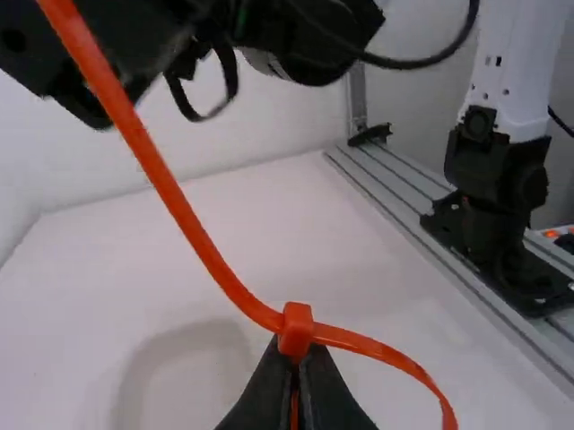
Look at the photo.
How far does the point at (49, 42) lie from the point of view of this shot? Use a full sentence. From the viewpoint of this photo, the point at (49, 42) is 11.3 cm away.
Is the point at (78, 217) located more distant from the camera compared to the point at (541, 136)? Yep
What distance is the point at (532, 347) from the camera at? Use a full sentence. The estimated depth of the point at (532, 347) from the camera is 33.5 cm.
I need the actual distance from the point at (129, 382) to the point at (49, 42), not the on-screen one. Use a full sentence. The estimated distance from the point at (49, 42) to the point at (129, 382) is 36.4 cm.
